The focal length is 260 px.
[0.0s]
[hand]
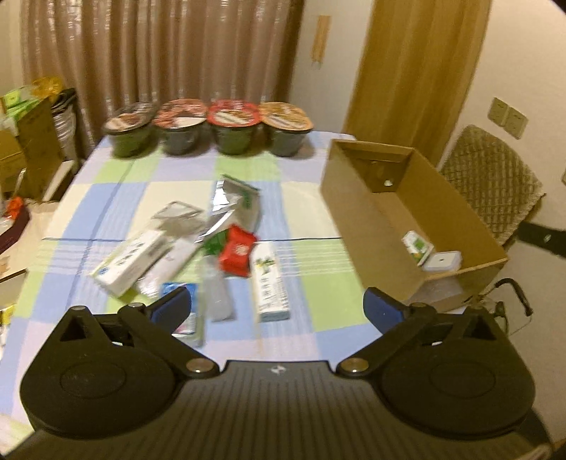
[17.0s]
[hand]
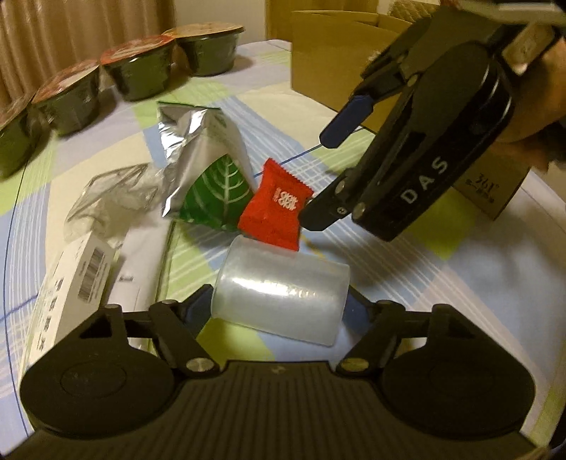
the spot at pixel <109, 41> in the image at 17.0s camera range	33.3 in
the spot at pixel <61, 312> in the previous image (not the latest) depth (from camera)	11.0 in
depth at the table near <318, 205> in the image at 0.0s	21.3 in
